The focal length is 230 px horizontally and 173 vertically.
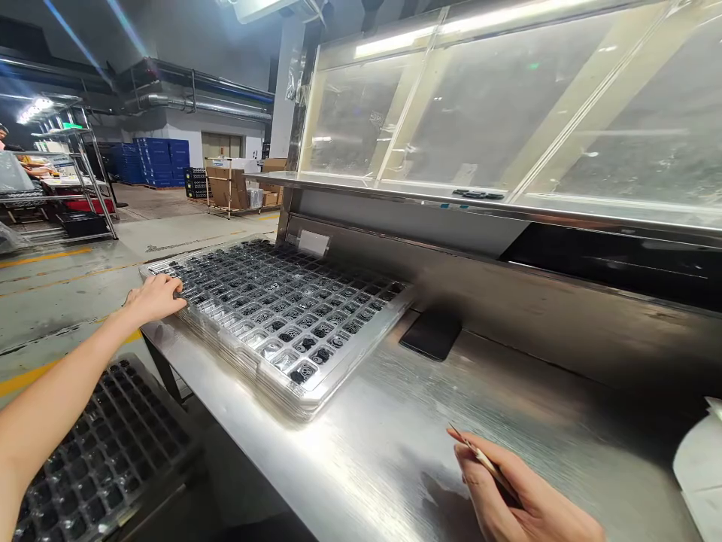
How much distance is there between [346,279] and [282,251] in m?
0.231

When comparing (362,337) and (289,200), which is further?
(289,200)

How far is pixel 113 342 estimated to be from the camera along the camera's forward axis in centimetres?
23.5

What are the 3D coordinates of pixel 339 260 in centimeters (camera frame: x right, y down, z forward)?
(-5.9, -4.2, 73.2)

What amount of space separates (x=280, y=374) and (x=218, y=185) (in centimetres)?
412.4

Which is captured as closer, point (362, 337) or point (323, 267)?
point (362, 337)

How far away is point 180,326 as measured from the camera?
406 millimetres

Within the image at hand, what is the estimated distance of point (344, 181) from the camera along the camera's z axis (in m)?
0.612

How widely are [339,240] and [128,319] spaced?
576mm

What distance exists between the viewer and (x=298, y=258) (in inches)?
27.23

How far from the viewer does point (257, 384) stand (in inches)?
14.47

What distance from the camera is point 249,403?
332 millimetres

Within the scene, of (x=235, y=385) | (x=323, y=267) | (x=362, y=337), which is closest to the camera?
(x=235, y=385)

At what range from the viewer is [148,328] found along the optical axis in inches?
14.93

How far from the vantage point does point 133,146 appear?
4.400 meters

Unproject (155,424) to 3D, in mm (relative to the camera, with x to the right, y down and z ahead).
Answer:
(-520, 566, 484)

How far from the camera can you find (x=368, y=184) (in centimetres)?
57.8

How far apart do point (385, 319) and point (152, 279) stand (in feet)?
1.608

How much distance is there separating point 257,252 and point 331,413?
1.763 feet

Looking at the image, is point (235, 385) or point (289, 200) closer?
point (235, 385)

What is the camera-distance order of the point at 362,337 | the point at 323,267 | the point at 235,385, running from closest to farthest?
1. the point at 235,385
2. the point at 362,337
3. the point at 323,267

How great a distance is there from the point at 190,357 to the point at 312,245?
0.521 m

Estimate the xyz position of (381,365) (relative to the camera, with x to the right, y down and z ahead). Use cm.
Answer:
(3.4, 23.6, 50.8)
